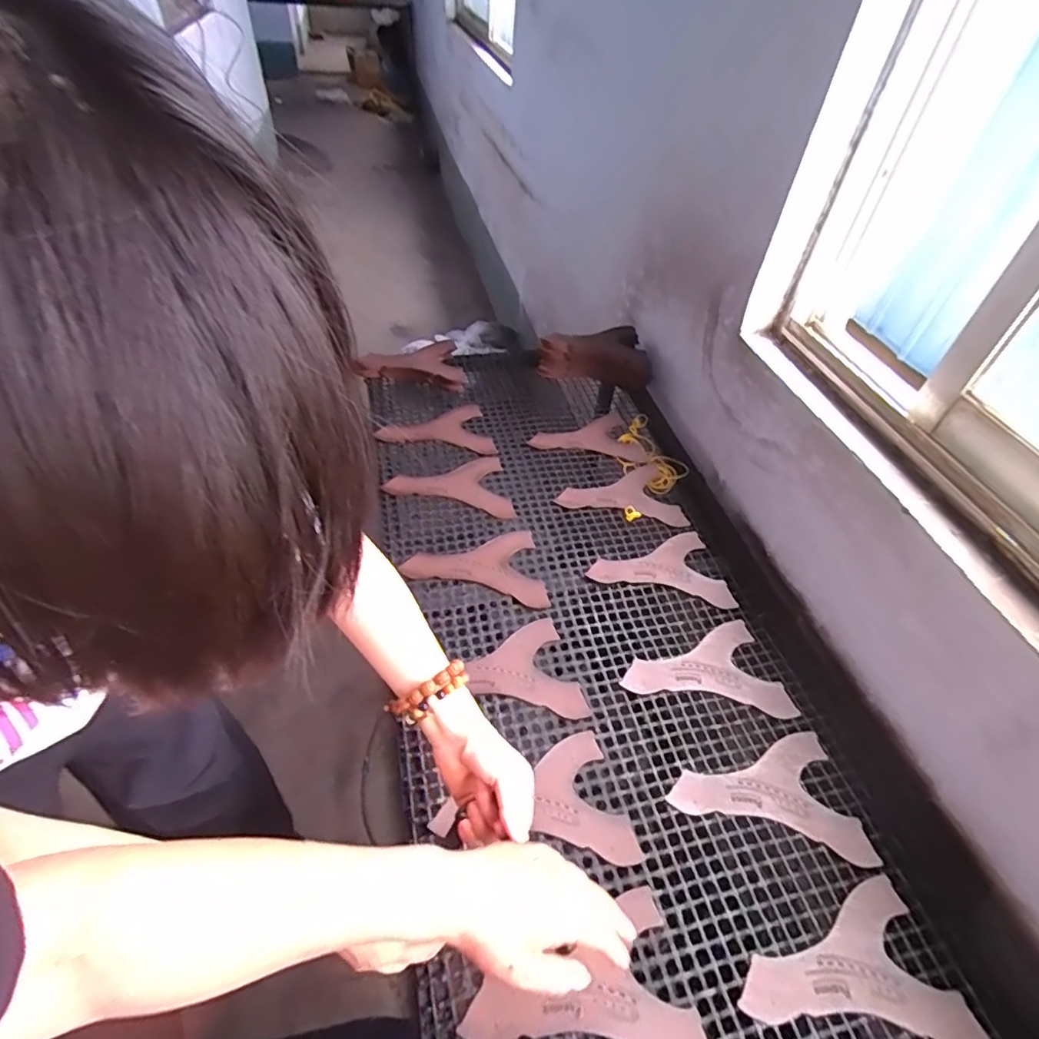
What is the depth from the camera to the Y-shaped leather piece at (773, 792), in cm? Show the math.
Opposite edges: (666, 796), (881, 862)
True size across the line of sight ≈ 26.7 cm
Size in the image = √((881 - 666)² + (862 - 796)²) = 225 px
Focal length ≈ 550 px
Distance from the camera = focal length × true size / size in the image = 550 × 26.7 / 225 = 65.3 cm
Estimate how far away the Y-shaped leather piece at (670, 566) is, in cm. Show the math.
Opposite edges: (585, 573), (737, 606)
True size across the line of sight ≈ 24.8 cm
Size in the image = √((737 - 585)² + (606 - 573)²) = 156 px
Distance from the camera = focal length × true size / size in the image = 550 × 24.8 / 156 = 87.4 cm
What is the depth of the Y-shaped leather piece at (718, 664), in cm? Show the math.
Opposite edges: (620, 681), (800, 713)
True size across the line of sight ≈ 25.2 cm
Size in the image = √((800 - 620)² + (713 - 681)²) = 183 px
Distance from the camera = focal length × true size / size in the image = 550 × 25.2 / 183 = 75.7 cm
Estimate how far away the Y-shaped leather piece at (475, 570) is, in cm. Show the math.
Opposite edges: (399, 566), (549, 603)
True size across the line of sight ≈ 23.9 cm
Size in the image = √((549 - 399)² + (603 - 566)²) = 154 px
Distance from the camera = focal length × true size / size in the image = 550 × 23.9 / 154 = 85.4 cm
